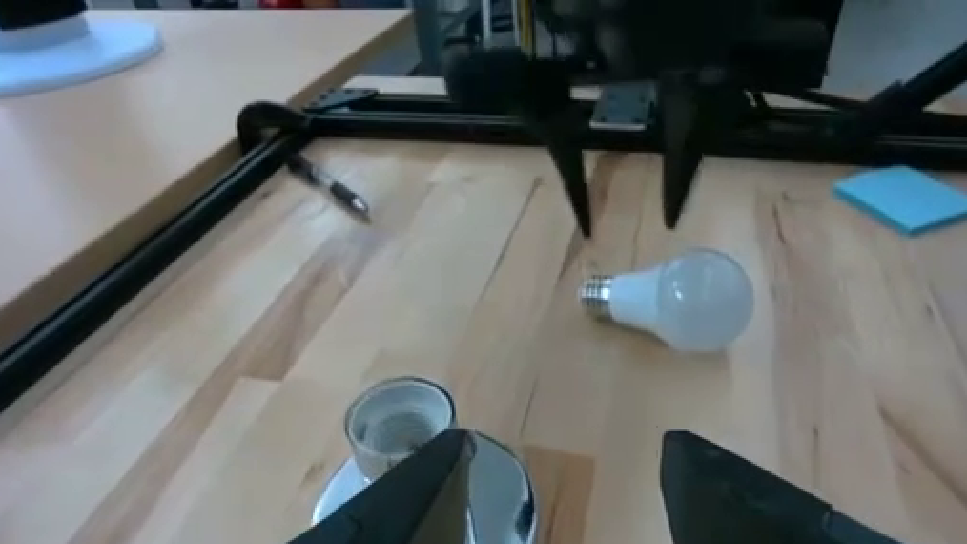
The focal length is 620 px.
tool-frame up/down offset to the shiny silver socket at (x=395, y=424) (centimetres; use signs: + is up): -5
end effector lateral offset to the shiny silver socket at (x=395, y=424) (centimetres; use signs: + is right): -5
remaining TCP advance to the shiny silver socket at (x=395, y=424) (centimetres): 10
